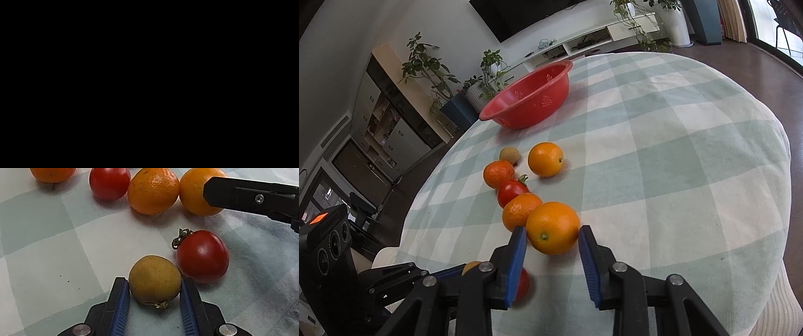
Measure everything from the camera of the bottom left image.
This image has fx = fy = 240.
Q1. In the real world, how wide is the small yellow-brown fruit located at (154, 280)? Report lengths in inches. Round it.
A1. 1 in

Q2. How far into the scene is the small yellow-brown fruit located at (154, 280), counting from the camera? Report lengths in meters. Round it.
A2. 0.11 m

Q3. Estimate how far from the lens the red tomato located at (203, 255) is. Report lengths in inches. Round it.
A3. 5 in

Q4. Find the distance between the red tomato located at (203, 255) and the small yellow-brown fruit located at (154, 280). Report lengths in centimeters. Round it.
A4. 3 cm

